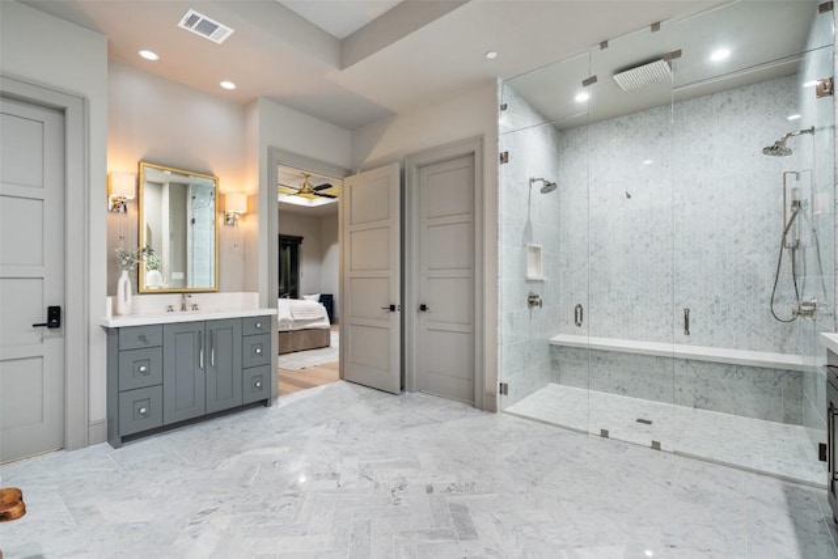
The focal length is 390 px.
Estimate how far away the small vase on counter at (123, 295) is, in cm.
307.9
